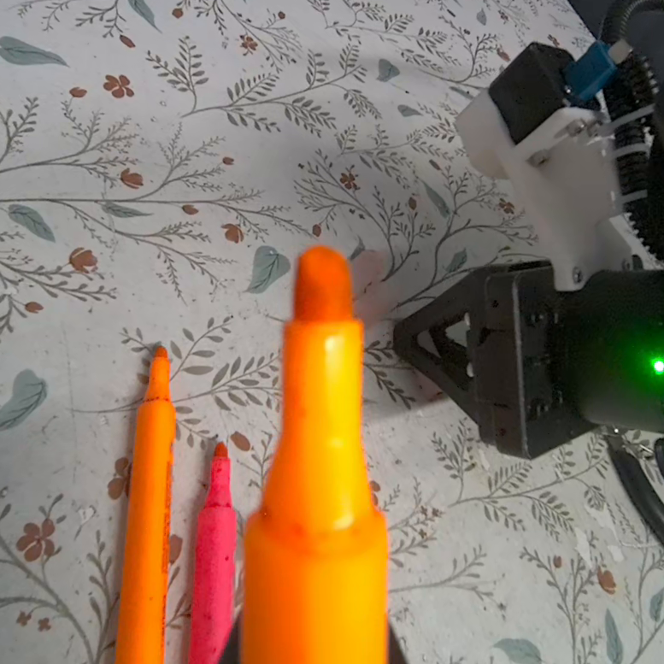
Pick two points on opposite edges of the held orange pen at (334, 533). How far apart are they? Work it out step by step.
Actual size ≈ 1.5 cm
Edge pixels: (247, 532), (387, 535)
Apparent size = sqrt((387 - 247)^2 + (535 - 532)^2) = 140 px
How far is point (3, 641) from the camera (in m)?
0.179
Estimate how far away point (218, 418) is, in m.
0.247
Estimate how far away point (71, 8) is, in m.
0.324
